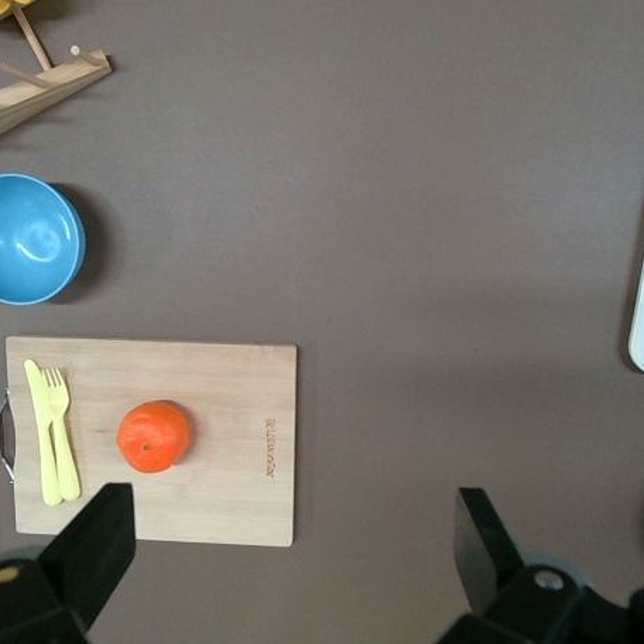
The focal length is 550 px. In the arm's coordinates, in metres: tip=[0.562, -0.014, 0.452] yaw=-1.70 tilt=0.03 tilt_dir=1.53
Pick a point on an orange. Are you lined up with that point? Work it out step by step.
Orange: pixel (154, 432)
Where the gripper would land: (333, 330)
Offset right in the picture ≈ -0.186 m
Offset up in the picture ≈ -0.096 m
Picture right, in the arm's axes = (cos(yaw), sin(yaw)) = (cos(-1.70), sin(-1.70)) = (-0.129, -0.992)
Picture up, in the arm's axes = (-sin(yaw), cos(yaw)) = (0.992, -0.129)
Move = offset right × picture right + offset up × picture up = -0.186 × (-0.129, -0.992) + (-0.096) × (0.992, -0.129) = (-0.071, 0.197) m
Target = tip + move = (0.562, -0.014) + (-0.071, 0.197) = (0.491, 0.183) m
Distance to move = √((-0.071)² + 0.197²) = 0.209 m
Lined up (within 0.02 m)? 0.209 ≥ 0.02, so no
